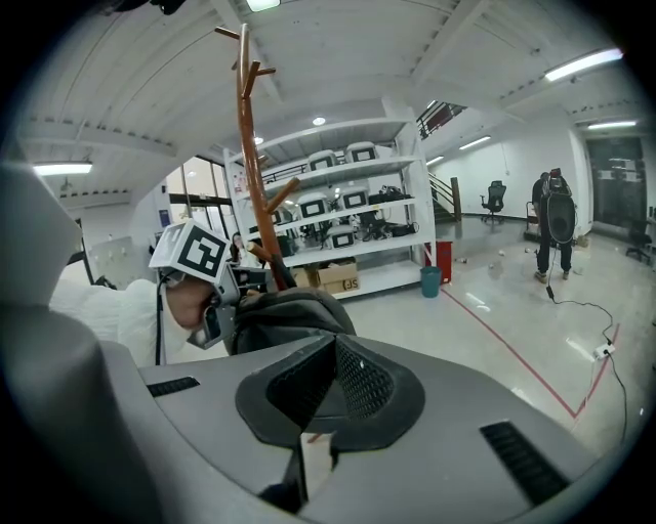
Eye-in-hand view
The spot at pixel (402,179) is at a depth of 1.80 meters.
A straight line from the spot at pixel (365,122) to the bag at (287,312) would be 1.71 meters long.
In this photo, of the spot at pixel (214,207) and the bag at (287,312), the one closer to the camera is the bag at (287,312).
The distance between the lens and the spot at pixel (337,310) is 0.27 meters.
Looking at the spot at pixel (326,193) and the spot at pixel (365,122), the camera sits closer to the spot at pixel (365,122).
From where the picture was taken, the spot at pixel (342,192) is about 1.50 meters away.
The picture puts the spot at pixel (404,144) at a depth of 1.52 meters.
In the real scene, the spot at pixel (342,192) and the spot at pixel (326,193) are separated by 0.48 meters, point to point.
